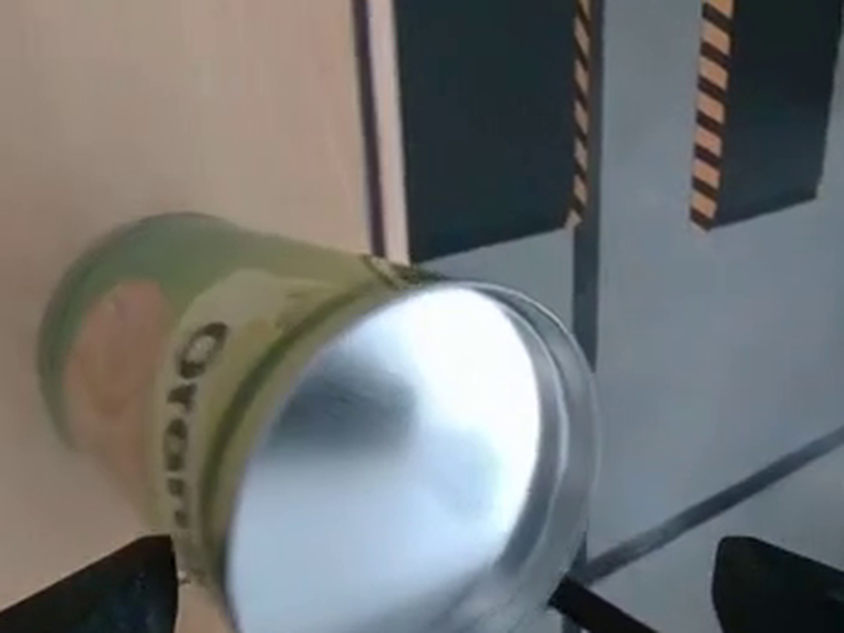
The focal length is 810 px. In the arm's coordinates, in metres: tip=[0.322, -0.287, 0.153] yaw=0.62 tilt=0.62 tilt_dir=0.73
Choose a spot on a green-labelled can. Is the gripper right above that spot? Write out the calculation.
Green-labelled can: at (342, 448)
Going straight down, the gripper lands at: (408, 534)
Offset right in the image ≈ -0.012 m
Offset up in the image ≈ 0.015 m
Image right, in the arm's axes = (cos(yaw), sin(yaw)) = (cos(0.62), sin(0.62)) = (0.814, 0.581)
Image up, in the arm's axes = (-sin(yaw), cos(yaw)) = (-0.581, 0.814)
Move = offset right · image right + offset up · image up = -0.012 · (0.814, 0.581) + 0.015 · (-0.581, 0.814) = (-0.018, 0.005) m
Target = tip + move = (0.322, -0.287) + (-0.018, 0.005) = (0.304, -0.282) m
Length of the move = √((-0.018)² + 0.005²) = 0.019 m
Lined up (within 0.02 m)? 0.019 < 0.02, so yes
